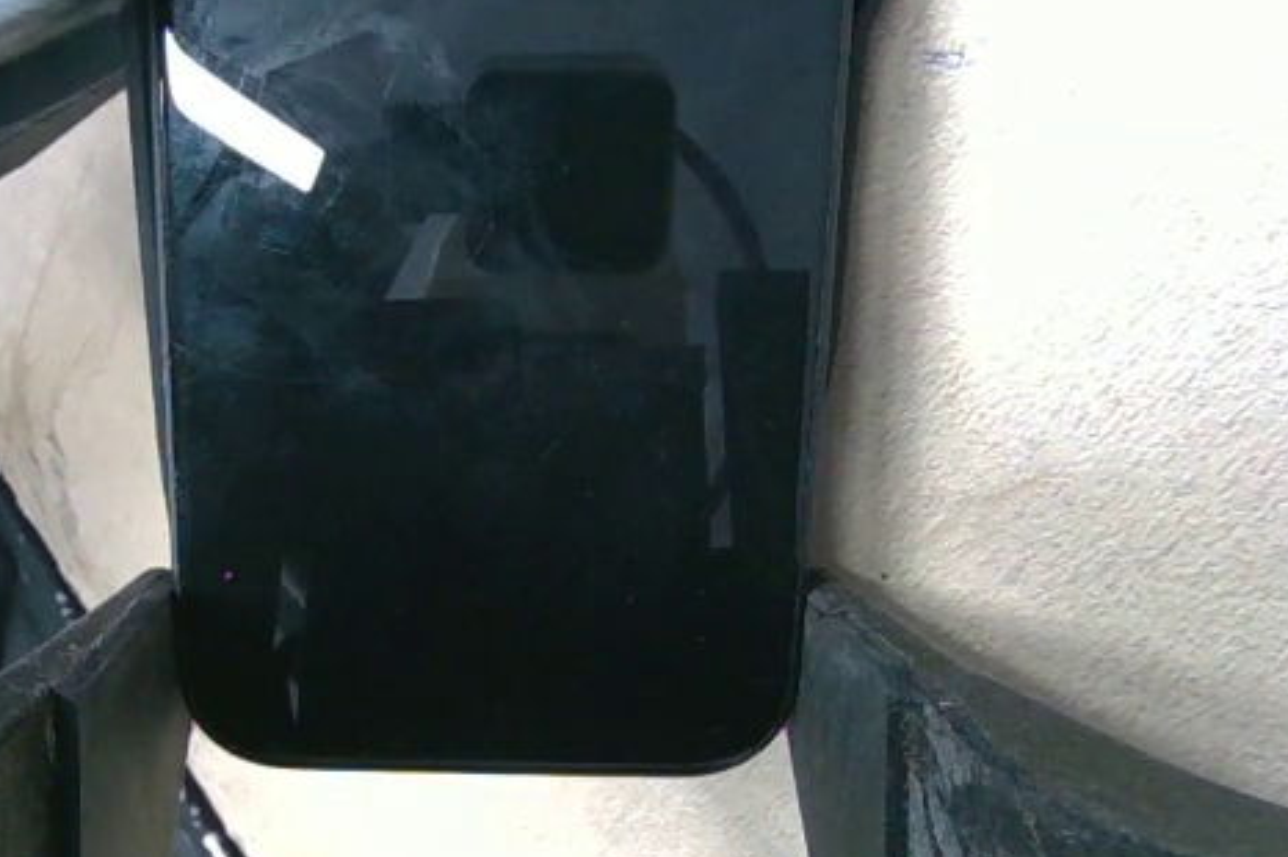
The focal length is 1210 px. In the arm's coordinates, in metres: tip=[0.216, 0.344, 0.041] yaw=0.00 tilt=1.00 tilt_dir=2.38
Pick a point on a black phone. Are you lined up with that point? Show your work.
Black phone: pixel (496, 78)
Where the gripper would land, going straight down: (493, 595)
Error right in the image: about 0.009 m
Error up in the image: about 0.061 m
Image right, in the arm's axes = (cos(yaw), sin(yaw)) = (cos(0.00), sin(0.00)) = (1.000, 0.000)
Image up, in the arm's axes = (-sin(yaw), cos(yaw)) = (0.000, 1.000)
Move = error right * image right + error up * image up = 0.009 * (1.000, 0.000) + 0.061 * (0.000, 1.000) = (0.009, 0.061) m
Target = tip + move = (0.216, 0.344) + (0.009, 0.061) = (0.225, 0.405) m
Length of the move = sqrt(0.009^2 + 0.061^2) = 0.062 m
Lined up (within 0.02 m)? 0.062 >= 0.02, so no
